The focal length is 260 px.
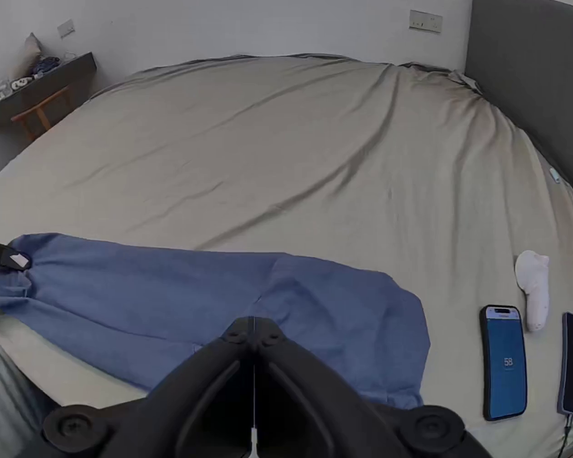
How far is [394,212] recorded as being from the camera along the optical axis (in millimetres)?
392

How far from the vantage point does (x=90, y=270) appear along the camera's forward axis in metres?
0.309

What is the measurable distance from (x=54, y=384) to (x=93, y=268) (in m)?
0.182

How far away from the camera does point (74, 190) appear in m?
0.456

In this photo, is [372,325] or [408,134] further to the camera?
[408,134]

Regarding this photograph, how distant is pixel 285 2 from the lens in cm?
93.9

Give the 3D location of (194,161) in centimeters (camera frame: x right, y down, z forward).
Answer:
(-18.8, -14.0, 50.1)

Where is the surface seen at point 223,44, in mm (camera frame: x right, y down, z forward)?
(-316, -993, 1133)

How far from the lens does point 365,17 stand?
0.943 m

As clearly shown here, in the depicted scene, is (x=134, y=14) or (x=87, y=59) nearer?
(x=134, y=14)

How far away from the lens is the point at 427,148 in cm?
51.9

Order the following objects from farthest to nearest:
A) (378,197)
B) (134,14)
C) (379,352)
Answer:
1. (134,14)
2. (378,197)
3. (379,352)

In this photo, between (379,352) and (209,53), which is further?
(209,53)

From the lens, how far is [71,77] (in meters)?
1.027

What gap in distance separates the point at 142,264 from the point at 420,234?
40.9cm

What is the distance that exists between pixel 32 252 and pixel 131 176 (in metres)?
0.262

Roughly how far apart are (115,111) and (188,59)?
681 mm

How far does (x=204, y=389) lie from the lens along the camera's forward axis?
0.063m

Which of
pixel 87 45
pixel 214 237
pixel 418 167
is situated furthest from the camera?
pixel 87 45

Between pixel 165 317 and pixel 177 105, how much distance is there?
0.724m

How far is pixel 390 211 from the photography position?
395 millimetres

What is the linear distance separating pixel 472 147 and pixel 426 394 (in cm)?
57.9

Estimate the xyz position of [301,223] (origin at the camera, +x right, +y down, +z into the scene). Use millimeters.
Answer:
(23, -8, 382)
